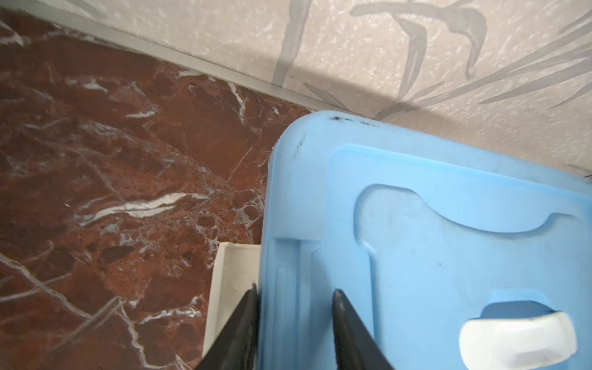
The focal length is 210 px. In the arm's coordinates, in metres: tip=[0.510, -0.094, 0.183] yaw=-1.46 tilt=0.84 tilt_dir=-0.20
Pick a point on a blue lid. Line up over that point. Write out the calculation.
Blue lid: at (442, 229)
Where the gripper would land: (293, 304)
Offset right in the picture ~ 0.104 m
Offset up in the picture ~ 0.034 m
Picture right, in the arm's axes = (cos(yaw), sin(yaw)) = (cos(-1.46), sin(-1.46)) = (0.111, -0.994)
Picture up, in the arm's axes = (-sin(yaw), cos(yaw)) = (0.994, 0.111)
Move = offset right * picture right + offset up * picture up = 0.104 * (0.111, -0.994) + 0.034 * (0.994, 0.111) = (0.045, -0.100) m
Goal = tip + move = (0.510, -0.094) + (0.045, -0.100) = (0.555, -0.194) m
Distance to move = sqrt(0.045**2 + (-0.100)**2) = 0.110 m
Lined up before moving (within 0.02 m)? 0.110 >= 0.02, so no
